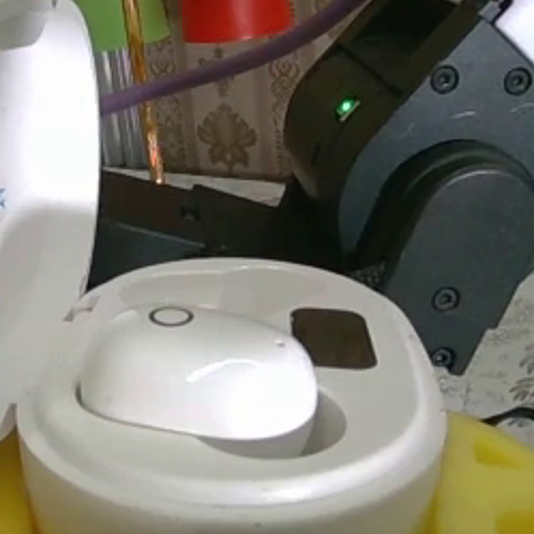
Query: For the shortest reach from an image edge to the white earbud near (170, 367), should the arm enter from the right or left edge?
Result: left
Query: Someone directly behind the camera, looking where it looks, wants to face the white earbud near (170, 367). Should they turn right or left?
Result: left
